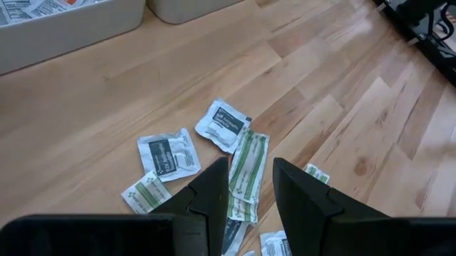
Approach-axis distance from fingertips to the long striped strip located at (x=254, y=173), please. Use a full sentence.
Ignoring sideways offset, the long striped strip located at (x=254, y=173) is ahead of the fingertips along the gripper's axis by 13.4 cm.
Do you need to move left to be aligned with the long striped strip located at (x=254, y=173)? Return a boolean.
False
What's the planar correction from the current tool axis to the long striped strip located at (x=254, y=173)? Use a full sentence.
The sideways and vertical offset from the gripper's axis to the long striped strip located at (x=254, y=173) is 1.7 cm to the right and 8.1 cm down.
